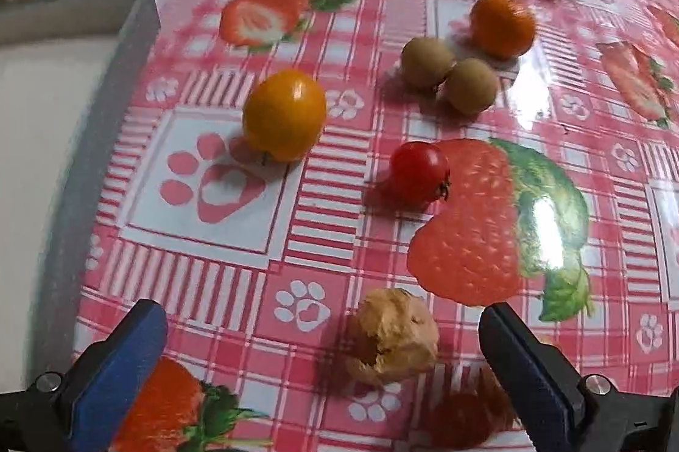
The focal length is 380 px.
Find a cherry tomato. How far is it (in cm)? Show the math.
Location: (418, 171)
Opposite edges: (389, 170), (449, 178)
Size in pixels = sqrt((449 - 389)^2 + (178 - 170)^2) = 61 px
True size: about 2.2 cm
Distance from the camera = focal length * true size / size in pixels = 380 * 2.2 / 61 = 13.7 cm
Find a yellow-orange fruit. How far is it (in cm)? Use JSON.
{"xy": [285, 114], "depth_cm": 13.5}
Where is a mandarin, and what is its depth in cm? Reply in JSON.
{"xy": [503, 25], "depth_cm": 16.7}
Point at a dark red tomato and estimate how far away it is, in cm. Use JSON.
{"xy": [460, 417], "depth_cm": 10.7}
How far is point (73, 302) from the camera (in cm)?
11.4
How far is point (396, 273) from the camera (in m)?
0.133
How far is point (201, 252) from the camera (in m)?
0.140
